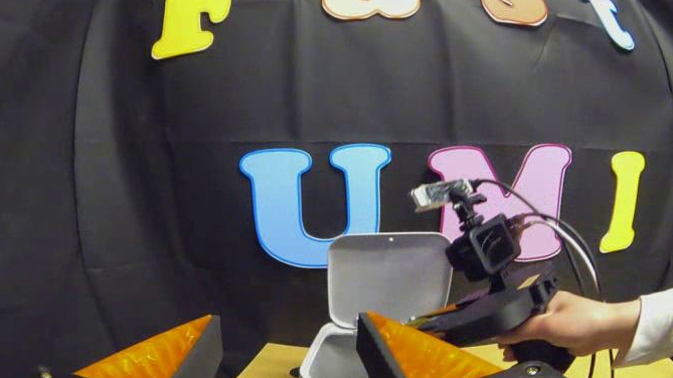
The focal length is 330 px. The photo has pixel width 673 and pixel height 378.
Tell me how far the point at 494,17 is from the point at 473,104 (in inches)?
10.92

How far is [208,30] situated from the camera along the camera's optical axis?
27.01 inches

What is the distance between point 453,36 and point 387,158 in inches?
14.34

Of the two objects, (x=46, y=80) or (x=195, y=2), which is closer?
(x=46, y=80)

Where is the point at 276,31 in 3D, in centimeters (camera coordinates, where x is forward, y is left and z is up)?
(67.3, 13.2, 42.5)

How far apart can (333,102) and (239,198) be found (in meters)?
0.327

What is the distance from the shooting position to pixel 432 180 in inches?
26.53

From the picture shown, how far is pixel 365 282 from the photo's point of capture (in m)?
0.481

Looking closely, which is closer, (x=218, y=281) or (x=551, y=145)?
(x=551, y=145)

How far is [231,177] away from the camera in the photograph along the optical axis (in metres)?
0.713

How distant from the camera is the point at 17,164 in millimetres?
435

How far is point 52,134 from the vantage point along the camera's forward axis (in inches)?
21.09

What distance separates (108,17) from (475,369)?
1.087m

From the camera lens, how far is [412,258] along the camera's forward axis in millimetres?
464

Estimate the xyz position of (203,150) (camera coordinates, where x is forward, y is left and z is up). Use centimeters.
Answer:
(71.1, 31.3, 10.4)

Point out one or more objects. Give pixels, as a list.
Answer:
- cable (595, 272)

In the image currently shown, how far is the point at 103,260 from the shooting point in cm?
63.2
